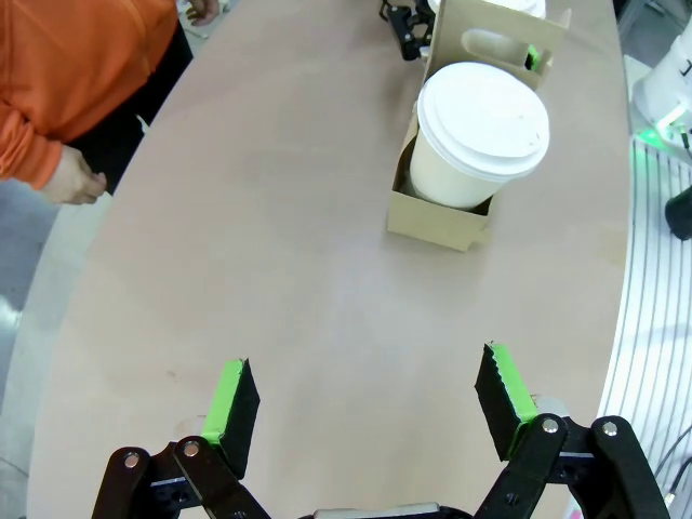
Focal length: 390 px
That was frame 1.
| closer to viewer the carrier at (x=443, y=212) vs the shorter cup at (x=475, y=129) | The shorter cup. |
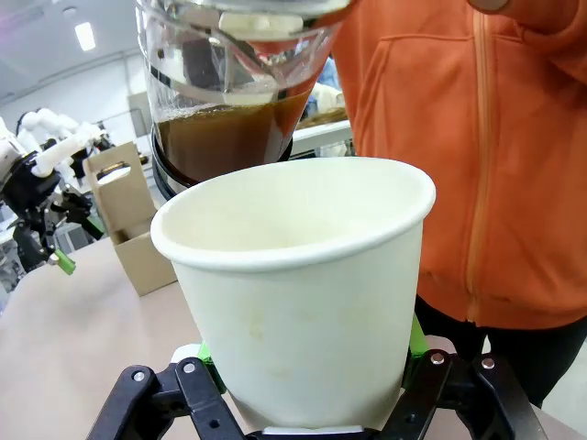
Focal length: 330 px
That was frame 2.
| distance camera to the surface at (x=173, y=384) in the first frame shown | 368mm. |
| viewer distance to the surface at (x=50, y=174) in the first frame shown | 441mm. |
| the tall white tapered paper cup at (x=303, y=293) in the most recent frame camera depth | 70mm. |
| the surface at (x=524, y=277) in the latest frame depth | 250mm. |
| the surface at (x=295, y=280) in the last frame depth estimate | 68mm. |
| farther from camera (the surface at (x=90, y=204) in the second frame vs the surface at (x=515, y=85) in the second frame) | The surface at (x=90, y=204) in the second frame. |
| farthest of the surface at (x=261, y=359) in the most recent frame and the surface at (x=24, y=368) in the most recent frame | The surface at (x=24, y=368) in the most recent frame. |
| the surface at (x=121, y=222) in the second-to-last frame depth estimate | 421mm. |
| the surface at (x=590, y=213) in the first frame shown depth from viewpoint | 389mm. |
